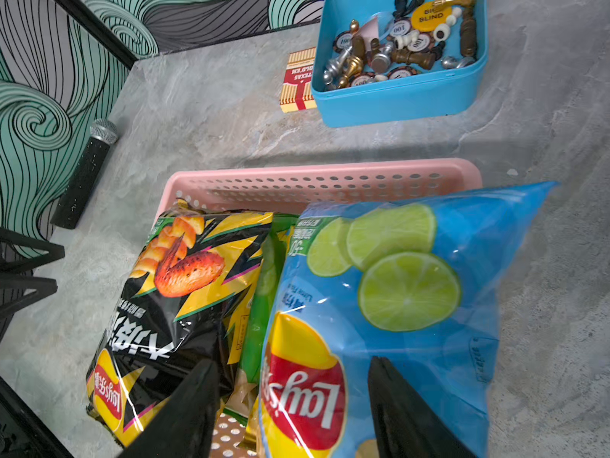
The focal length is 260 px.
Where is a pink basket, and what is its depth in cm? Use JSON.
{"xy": [272, 188], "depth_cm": 30.4}
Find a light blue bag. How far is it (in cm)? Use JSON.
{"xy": [435, 269], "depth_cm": 12.2}
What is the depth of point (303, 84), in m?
0.375
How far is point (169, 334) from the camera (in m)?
0.199
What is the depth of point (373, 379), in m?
0.092
